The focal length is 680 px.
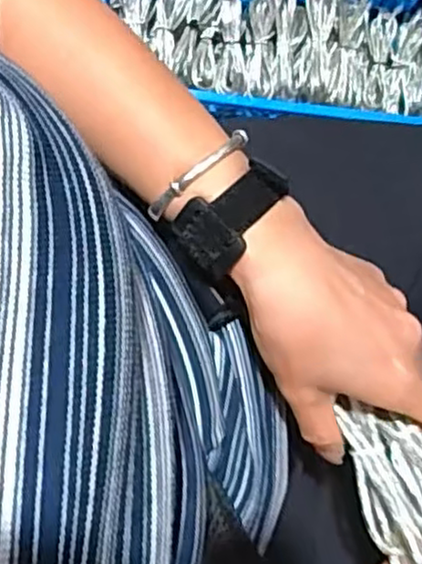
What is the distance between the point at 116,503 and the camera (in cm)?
23.0

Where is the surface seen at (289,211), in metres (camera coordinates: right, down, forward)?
(0.038, -0.036, 0.340)

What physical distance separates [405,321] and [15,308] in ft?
0.723

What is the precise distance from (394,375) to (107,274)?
0.582 ft

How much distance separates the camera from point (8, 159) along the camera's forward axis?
0.633ft

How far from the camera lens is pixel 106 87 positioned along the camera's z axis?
1.058ft

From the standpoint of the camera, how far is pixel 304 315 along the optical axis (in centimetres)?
33.1

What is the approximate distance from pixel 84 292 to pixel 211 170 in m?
0.132

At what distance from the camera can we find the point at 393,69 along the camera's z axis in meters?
0.868

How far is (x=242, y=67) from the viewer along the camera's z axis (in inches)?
32.91

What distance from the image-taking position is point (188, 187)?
0.326m

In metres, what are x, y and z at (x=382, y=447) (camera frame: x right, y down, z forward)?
(0.085, 0.079, 0.380)

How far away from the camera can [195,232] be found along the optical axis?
0.328 m

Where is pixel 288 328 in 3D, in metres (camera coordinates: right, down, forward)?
(0.035, 0.019, 0.334)

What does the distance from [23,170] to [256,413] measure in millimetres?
236

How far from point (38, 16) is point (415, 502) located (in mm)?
304

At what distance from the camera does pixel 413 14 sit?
857 millimetres
